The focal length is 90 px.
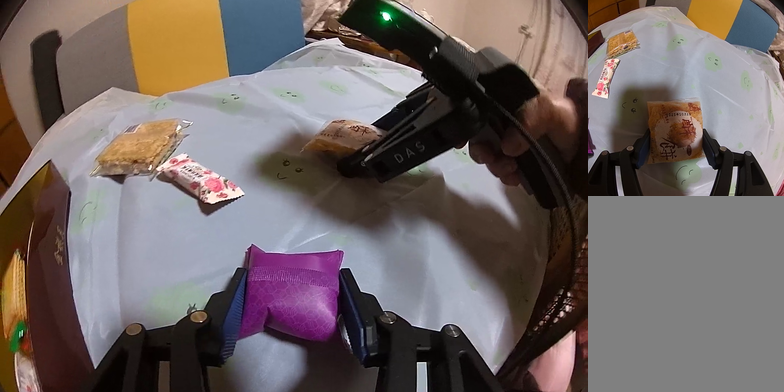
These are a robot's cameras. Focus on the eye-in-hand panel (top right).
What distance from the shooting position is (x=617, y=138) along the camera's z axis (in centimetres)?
9.2

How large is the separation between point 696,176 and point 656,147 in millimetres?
73

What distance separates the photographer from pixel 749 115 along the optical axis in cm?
15.4

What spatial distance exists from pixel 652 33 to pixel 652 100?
0.200 meters

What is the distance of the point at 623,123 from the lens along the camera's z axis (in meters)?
0.104

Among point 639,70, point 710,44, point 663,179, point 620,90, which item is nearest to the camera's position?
point 663,179

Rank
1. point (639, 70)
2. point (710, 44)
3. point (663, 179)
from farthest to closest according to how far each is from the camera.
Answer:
point (710, 44) > point (639, 70) > point (663, 179)

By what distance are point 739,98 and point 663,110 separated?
5.79 inches

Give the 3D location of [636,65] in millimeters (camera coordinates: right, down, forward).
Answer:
(-89, -63, 147)

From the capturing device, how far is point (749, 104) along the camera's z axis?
0.165 meters

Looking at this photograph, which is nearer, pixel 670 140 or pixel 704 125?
pixel 670 140

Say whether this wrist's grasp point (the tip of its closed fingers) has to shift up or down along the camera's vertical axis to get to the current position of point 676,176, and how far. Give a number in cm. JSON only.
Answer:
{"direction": "down", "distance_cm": 5.6}

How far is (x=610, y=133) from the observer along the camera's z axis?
0.301 ft

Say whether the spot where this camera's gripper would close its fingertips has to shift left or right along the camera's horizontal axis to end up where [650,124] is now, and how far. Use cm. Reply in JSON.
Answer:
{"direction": "left", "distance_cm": 2.9}

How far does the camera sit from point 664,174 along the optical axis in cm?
8.7

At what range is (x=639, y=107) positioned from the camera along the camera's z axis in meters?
0.118

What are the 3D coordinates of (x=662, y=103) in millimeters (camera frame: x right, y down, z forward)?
(-30, 7, 113)

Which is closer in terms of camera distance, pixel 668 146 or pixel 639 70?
pixel 668 146

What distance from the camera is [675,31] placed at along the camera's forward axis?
0.209m

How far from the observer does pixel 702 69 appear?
0.564ft

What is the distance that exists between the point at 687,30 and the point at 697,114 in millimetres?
252

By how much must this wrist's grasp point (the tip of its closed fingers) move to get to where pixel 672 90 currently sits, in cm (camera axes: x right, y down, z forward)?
(-0.9, -5.7, 1.4)

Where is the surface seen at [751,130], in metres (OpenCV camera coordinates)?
(0.131, 0.060, 0.140)

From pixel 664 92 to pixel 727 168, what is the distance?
4.83 inches

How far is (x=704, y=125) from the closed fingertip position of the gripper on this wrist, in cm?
4.0

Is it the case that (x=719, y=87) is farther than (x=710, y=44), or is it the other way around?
(x=710, y=44)

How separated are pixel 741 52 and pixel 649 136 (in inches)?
13.74
